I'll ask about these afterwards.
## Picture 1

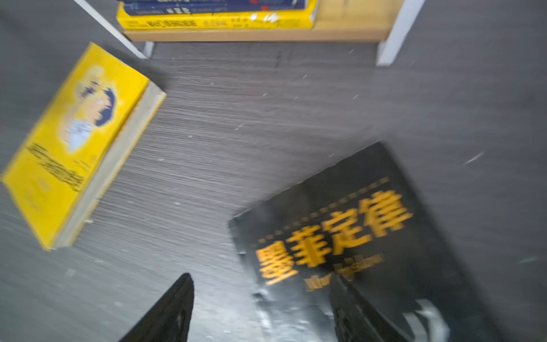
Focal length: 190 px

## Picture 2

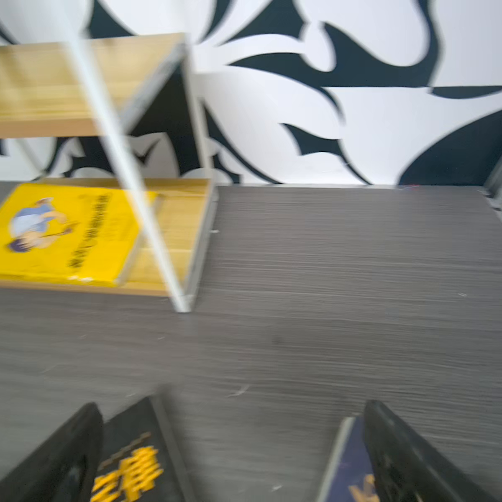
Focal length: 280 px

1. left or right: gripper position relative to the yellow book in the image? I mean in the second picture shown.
right
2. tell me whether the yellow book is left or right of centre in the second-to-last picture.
left
